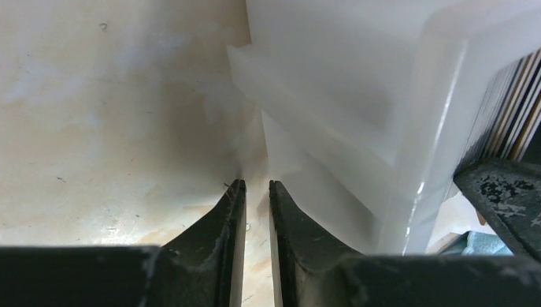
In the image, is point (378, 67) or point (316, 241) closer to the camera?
point (378, 67)

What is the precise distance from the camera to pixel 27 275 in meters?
0.033

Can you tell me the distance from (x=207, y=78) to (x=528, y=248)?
0.102 m

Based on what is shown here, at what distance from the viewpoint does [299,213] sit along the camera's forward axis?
0.111 meters

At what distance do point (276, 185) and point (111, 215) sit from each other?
65mm

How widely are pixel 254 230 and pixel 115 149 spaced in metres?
0.090

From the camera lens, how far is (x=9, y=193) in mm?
100

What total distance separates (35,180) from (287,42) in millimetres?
87

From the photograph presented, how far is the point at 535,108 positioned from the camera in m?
0.084

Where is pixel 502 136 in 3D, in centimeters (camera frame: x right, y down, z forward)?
(6.1, -0.5, 9.0)

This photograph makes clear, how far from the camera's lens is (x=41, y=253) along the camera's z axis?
0.034m

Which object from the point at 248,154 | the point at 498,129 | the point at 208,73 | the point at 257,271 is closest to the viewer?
the point at 498,129

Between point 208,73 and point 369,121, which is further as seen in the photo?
point 208,73

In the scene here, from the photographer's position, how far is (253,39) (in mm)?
109

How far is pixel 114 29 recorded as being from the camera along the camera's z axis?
0.091m

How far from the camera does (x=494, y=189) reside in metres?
0.091

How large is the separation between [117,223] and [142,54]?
0.220 ft

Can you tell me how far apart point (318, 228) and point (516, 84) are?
6.1cm

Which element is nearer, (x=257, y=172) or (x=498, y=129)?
(x=498, y=129)

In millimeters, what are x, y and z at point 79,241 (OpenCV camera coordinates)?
(-71, 32, 124)

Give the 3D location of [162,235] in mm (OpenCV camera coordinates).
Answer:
(-46, 35, 145)

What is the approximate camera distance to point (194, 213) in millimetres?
147

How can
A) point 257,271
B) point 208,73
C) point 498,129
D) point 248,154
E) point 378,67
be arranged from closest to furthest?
1. point 378,67
2. point 498,129
3. point 208,73
4. point 248,154
5. point 257,271
